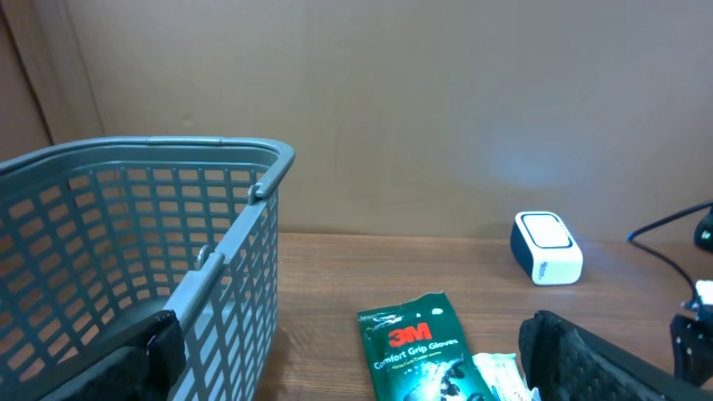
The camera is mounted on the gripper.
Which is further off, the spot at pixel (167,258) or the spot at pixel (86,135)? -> The spot at pixel (86,135) is farther.
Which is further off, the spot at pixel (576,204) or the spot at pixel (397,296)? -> The spot at pixel (576,204) is farther.
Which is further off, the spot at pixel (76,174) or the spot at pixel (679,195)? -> The spot at pixel (679,195) is farther.
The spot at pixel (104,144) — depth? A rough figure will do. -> Somewhere near 18 inches.
